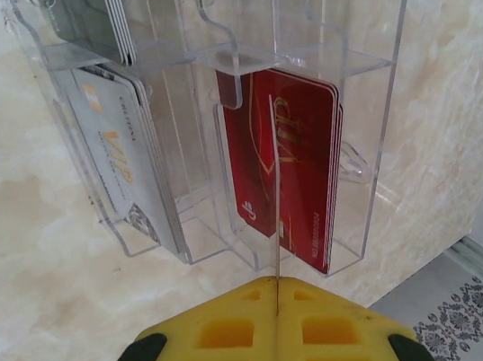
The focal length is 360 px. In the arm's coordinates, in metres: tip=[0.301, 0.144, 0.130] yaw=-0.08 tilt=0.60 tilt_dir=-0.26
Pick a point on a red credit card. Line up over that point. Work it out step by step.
Red credit card: pixel (307, 109)
Where the gripper would land: (141, 126)
Gap right in the image: about 0.037 m
Gap up in the image: about 0.031 m
Image right, in the arm's axes = (cos(yaw), sin(yaw)) = (cos(-0.08), sin(-0.08)) = (0.997, -0.080)
Image up, in the arm's axes = (-sin(yaw), cos(yaw)) = (0.080, 0.997)
Move = gap right * image right + gap up * image up = 0.037 * (0.997, -0.080) + 0.031 * (0.080, 0.997) = (0.039, 0.028) m
New position = tip + move = (0.301, 0.144) + (0.039, 0.028) = (0.340, 0.172) m
Length of the move = sqrt(0.039^2 + 0.028^2) = 0.048 m
Lined up to begin with (within 0.02 m)? 0.048 >= 0.02, so no
